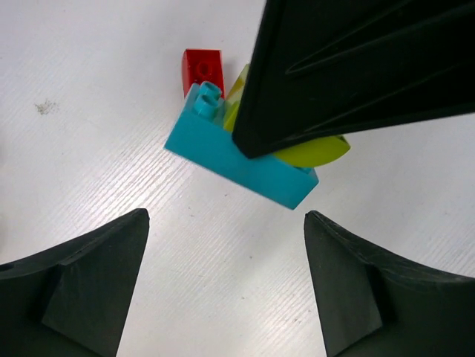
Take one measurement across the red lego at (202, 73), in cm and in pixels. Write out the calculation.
Physical size ≈ 3.5 cm
Edges: (182, 73), (222, 73)
Size in pixels = 222 - 182 = 40 px
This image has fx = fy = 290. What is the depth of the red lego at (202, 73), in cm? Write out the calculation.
Distance from the camera = focal length · physical size / size in pixels = 290 · 3.5 / 40 = 25.4 cm
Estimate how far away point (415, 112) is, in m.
0.074
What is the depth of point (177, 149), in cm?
11.2
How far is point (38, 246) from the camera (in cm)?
27.8
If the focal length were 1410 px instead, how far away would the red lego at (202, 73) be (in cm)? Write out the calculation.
Distance from the camera = focal length · physical size / size in pixels = 1410 · 3.5 / 40 = 123.4 cm
